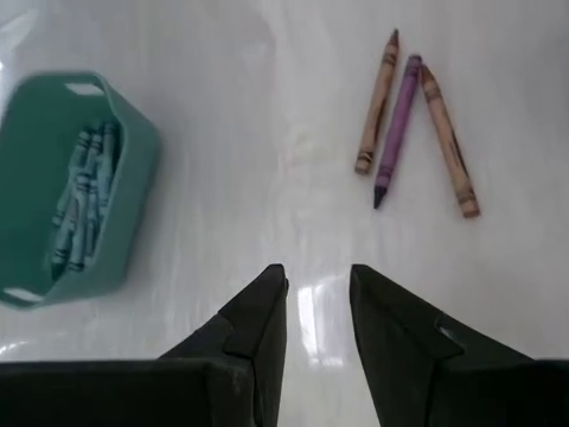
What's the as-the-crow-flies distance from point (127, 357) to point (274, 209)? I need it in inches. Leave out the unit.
5.7
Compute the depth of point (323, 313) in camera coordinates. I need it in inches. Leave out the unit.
8.7
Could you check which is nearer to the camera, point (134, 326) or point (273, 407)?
point (273, 407)
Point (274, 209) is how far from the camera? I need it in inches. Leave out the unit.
9.7
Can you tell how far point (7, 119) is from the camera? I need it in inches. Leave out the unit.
10.9
